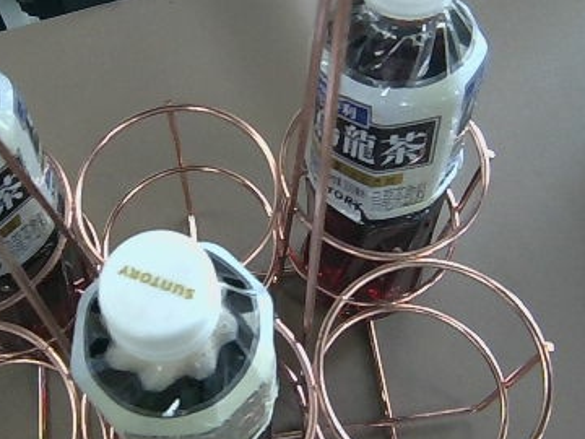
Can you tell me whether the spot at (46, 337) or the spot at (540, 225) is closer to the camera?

spot at (46, 337)

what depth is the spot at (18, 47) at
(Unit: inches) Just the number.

18.8

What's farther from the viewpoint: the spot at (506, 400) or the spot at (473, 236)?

spot at (473, 236)

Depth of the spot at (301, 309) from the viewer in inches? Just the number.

16.2

